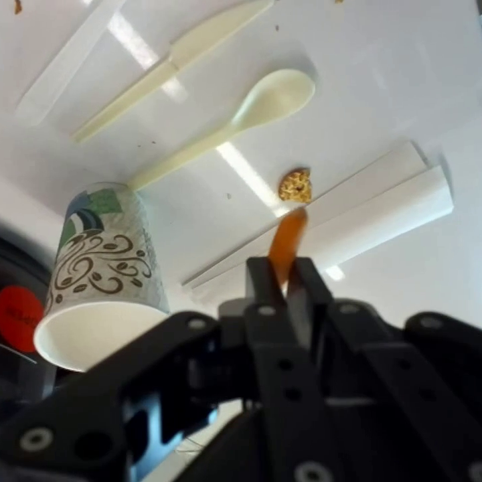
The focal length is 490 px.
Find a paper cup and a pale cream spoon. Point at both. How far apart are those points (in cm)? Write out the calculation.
Paper cup: pixel (108, 258), depth ≈ 30.0 cm
Pale cream spoon: pixel (275, 100), depth ≈ 31.6 cm
Gap in the image plane ≈ 14.6 cm
Depth gap = 31.6 - 30.0 = 1.6 cm
Total distance = √(gap in the image plane² + depth gap²) = √(14.6² + 1.6²) = 14.7 cm
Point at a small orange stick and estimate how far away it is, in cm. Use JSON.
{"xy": [288, 237], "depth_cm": 16.9}
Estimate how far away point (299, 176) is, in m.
0.372
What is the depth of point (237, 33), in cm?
28.3
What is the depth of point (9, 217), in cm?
37.0
